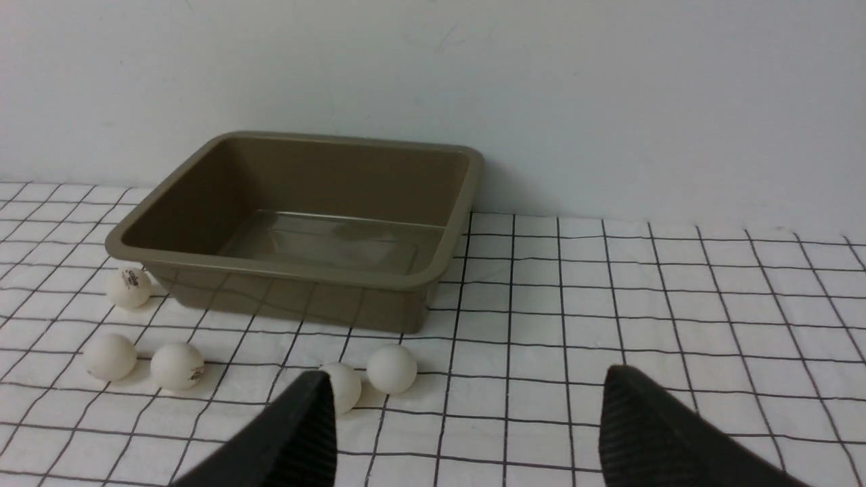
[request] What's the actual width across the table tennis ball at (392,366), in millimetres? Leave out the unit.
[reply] 38
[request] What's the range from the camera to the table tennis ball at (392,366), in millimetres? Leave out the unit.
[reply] 480
